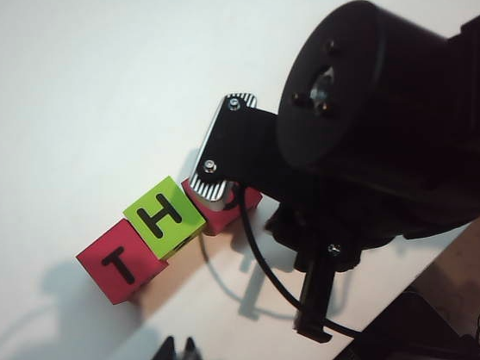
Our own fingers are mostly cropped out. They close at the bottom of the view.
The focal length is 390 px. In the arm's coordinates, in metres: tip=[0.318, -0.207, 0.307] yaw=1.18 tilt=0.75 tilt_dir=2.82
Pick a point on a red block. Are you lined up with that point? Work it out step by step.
Red block: pixel (118, 260)
Where the gripper would land if lowered straight down: (224, 310)
Error right in the image ~ -0.085 m
Error up in the image ~ 0.039 m
Image right, in the arm's axes = (cos(yaw), sin(yaw)) = (cos(1.18), sin(1.18)) = (0.381, 0.925)
Image up, in the arm's axes = (-sin(yaw), cos(yaw)) = (-0.925, 0.381)
Move = error right * image right + error up * image up = -0.085 * (0.381, 0.925) + 0.039 * (-0.925, 0.381) = (-0.068, -0.064) m
Target = tip + move = (0.318, -0.207) + (-0.068, -0.064) = (0.250, -0.271) m
Distance to move = sqrt((-0.068)**2 + (-0.064)**2) = 0.093 m
Lined up (within 0.02 m)? 0.093 >= 0.02, so no
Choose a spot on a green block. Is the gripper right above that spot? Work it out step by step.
Green block: pixel (162, 216)
Where the gripper would land if lowered straight down: (224, 310)
Error right in the image ~ -0.051 m
Error up in the image ~ 0.077 m
Image right, in the arm's axes = (cos(yaw), sin(yaw)) = (cos(1.18), sin(1.18)) = (0.381, 0.925)
Image up, in the arm's axes = (-sin(yaw), cos(yaw)) = (-0.925, 0.381)
Move = error right * image right + error up * image up = -0.051 * (0.381, 0.925) + 0.077 * (-0.925, 0.381) = (-0.091, -0.018) m
Target = tip + move = (0.318, -0.207) + (-0.091, -0.018) = (0.227, -0.225) m
Distance to move = sqrt((-0.091)**2 + (-0.018)**2) = 0.093 m
Lined up (within 0.02 m)? 0.093 >= 0.02, so no
